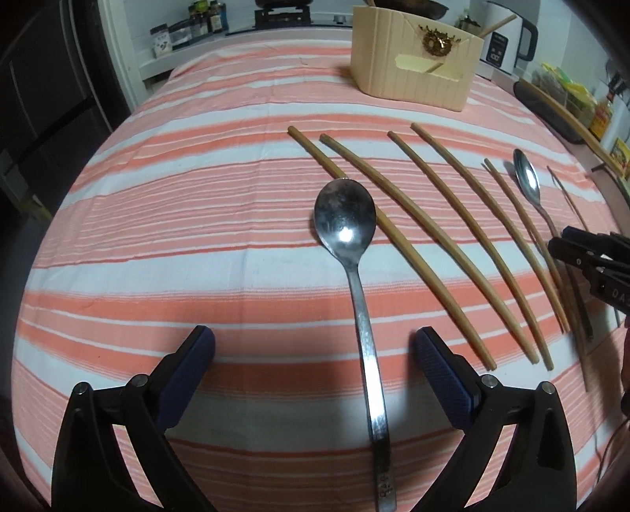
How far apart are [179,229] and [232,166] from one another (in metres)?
0.07

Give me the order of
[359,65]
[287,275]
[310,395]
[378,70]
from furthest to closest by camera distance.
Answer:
[359,65], [378,70], [287,275], [310,395]

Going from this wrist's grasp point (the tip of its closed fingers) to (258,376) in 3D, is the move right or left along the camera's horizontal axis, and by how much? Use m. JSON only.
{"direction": "left", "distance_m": 0.025}

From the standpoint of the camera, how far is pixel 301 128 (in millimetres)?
199

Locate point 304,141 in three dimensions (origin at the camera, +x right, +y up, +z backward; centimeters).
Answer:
(-0.7, 9.9, -18.4)

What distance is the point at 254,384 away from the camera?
0.325 feet

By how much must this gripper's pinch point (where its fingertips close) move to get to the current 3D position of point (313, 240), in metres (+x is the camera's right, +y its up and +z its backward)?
(0.001, 0.047, -0.007)

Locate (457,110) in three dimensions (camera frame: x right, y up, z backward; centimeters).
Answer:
(20.3, 21.2, -24.8)

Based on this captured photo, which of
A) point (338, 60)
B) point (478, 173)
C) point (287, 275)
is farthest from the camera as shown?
point (338, 60)

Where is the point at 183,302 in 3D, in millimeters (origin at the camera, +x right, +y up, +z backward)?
(-71, -23, -119)

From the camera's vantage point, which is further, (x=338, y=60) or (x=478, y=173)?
(x=338, y=60)

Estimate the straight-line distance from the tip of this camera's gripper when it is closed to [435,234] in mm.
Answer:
92

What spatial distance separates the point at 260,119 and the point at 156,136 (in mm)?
128

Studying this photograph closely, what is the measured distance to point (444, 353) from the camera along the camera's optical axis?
82 mm

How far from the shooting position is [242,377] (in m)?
0.10

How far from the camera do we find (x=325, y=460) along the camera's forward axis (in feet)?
0.26

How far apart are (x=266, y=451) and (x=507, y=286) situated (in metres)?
0.17

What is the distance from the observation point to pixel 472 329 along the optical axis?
0.349 ft

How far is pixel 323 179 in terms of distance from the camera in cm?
16.3

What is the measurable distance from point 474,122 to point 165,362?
39.3 cm

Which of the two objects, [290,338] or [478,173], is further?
[478,173]

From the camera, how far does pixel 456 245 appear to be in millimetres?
132

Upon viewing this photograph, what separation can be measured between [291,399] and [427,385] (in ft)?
0.21

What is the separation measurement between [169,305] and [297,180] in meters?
0.12

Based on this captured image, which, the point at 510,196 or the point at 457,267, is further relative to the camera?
the point at 510,196

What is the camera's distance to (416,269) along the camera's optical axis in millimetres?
128

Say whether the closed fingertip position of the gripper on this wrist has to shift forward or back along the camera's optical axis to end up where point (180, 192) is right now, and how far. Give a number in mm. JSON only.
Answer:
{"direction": "forward", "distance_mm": 31}
